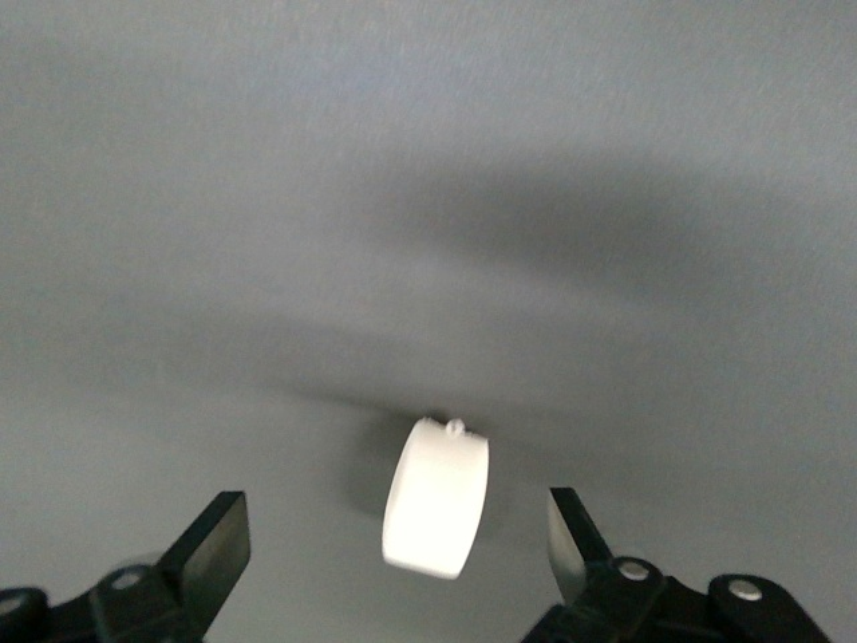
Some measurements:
the bun at (437,498) approach depth from fingertips: 4 centimetres
L/R of the bun at (437,498) w.r.t. gripper: right
